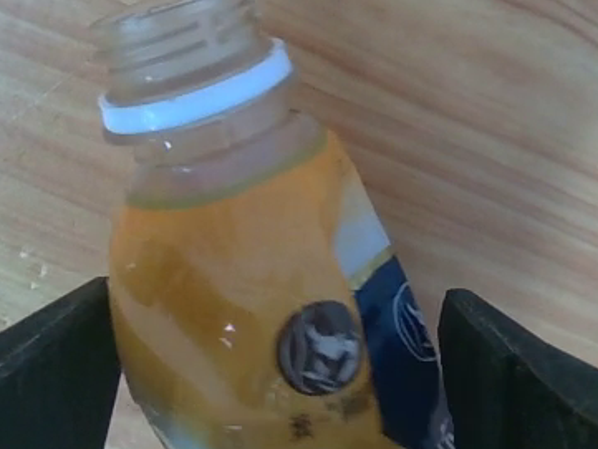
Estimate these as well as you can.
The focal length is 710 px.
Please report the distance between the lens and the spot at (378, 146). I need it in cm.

15.5

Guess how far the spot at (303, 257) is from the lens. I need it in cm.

10.2

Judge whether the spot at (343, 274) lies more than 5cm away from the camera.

Yes

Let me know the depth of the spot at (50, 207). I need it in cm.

15.7

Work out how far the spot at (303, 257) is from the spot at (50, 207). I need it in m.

0.079

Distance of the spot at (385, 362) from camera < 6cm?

No

